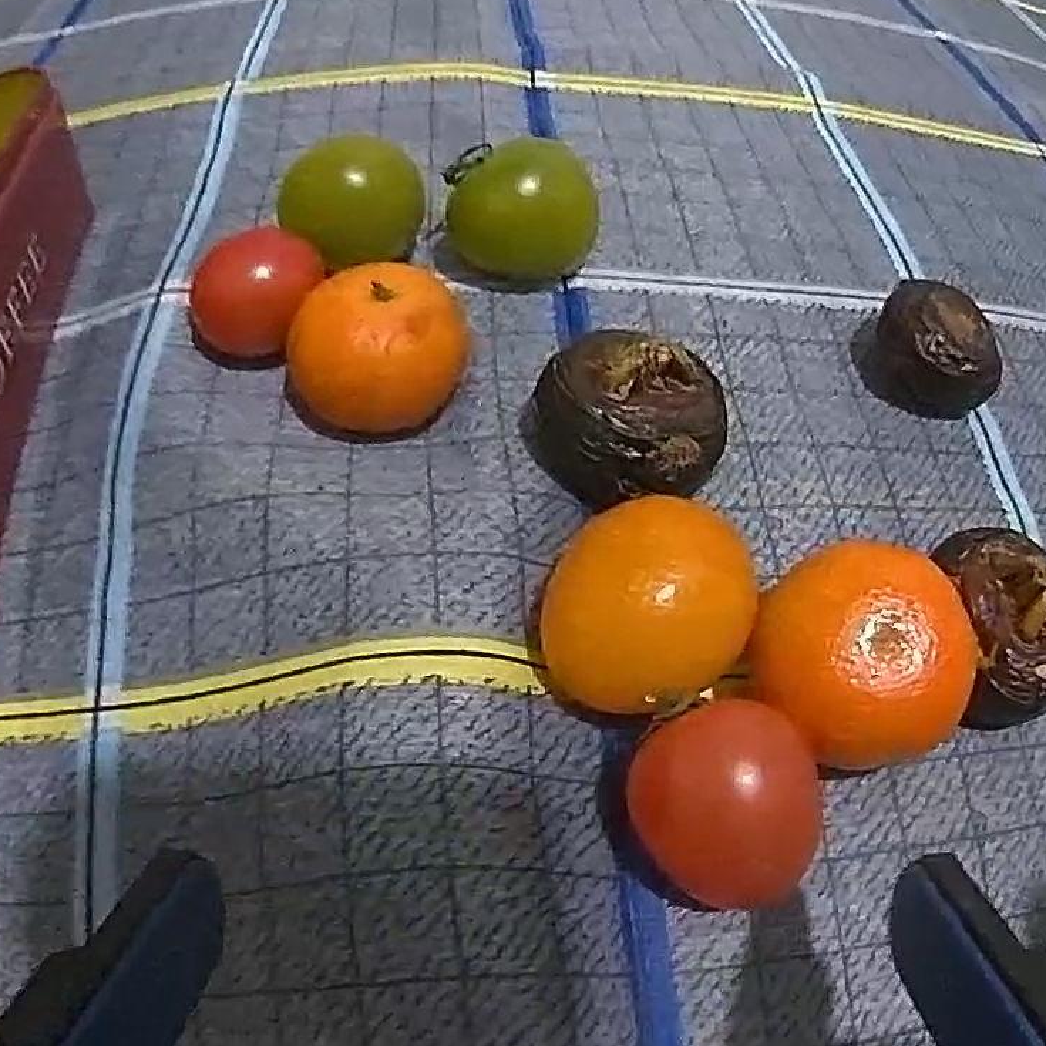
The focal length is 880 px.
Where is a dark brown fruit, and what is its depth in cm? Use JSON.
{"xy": [1021, 602], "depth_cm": 14.9}
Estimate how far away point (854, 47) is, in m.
0.306
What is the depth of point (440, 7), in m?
0.289
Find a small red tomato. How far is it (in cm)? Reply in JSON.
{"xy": [720, 789], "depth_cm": 12.3}
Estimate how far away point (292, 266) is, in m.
0.174
